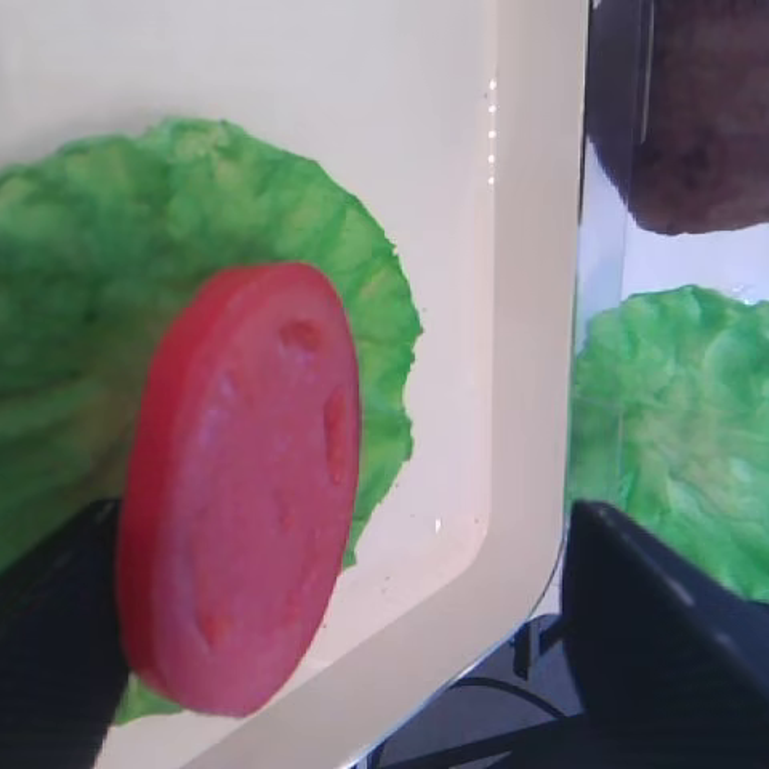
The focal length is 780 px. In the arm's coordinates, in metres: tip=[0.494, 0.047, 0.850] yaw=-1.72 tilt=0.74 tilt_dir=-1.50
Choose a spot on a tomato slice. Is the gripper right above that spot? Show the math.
Tomato slice: at (242, 483)
Spot straight below the gripper: (295, 502)
Gap right in the picture ≈ -0.014 m
Gap up in the picture ≈ 0.009 m
Picture right, in the arm's axes = (cos(yaw), sin(yaw)) = (cos(-1.72), sin(-1.72)) = (-0.149, -0.989)
Picture up, in the arm's axes = (-sin(yaw), cos(yaw)) = (0.989, -0.149)
Move = gap right × picture right + gap up × picture up = -0.014 × (-0.149, -0.989) + 0.009 × (0.989, -0.149) = (0.011, 0.013) m
Target = tip + move = (0.494, 0.047) + (0.011, 0.013) = (0.505, 0.060) m
Length of the move = √(0.011² + 0.013²) = 0.017 m
Lined up (within 0.02 m)? 0.017 < 0.02, so yes
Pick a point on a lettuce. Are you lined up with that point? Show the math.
Lettuce: at (44, 369)
Spot straight below the gripper: (295, 502)
Gap right in the picture ≈ -0.026 m
Gap up in the picture ≈ 0.021 m
Picture right, in the arm's axes = (cos(yaw), sin(yaw)) = (cos(-1.72), sin(-1.72)) = (-0.149, -0.989)
Picture up, in the arm's axes = (-sin(yaw), cos(yaw)) = (0.989, -0.149)
Move = gap right × picture right + gap up × picture up = -0.026 × (-0.149, -0.989) + 0.021 × (0.989, -0.149) = (0.025, 0.023) m
Target = tip + move = (0.494, 0.047) + (0.025, 0.023) = (0.519, 0.070) m
Length of the move = √(0.025² + 0.023²) = 0.034 m
Lined up (within 0.02 m)? 0.034 ≥ 0.02, so no
